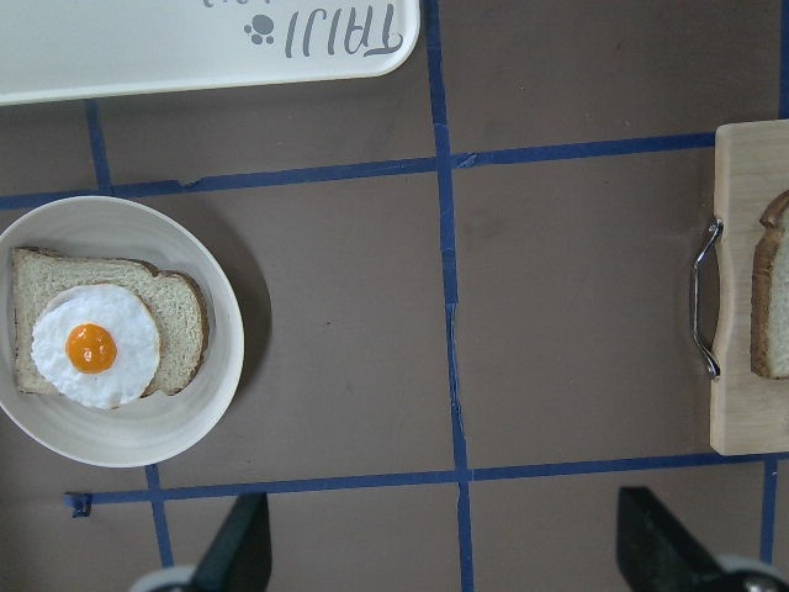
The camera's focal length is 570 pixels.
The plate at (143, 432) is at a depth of 17.2 inches.
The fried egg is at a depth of 15.8 inches.
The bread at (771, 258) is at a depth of 15.1 inches.
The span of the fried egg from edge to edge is 3.5 inches.
